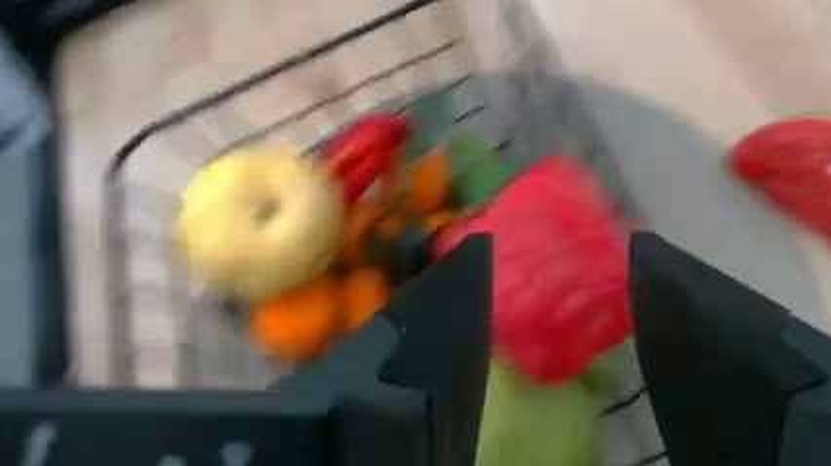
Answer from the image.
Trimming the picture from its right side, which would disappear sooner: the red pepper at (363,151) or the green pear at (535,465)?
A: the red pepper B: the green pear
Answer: B: the green pear
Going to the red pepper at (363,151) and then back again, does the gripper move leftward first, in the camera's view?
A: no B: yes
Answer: B: yes
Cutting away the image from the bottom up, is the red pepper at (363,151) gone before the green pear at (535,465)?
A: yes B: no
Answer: B: no
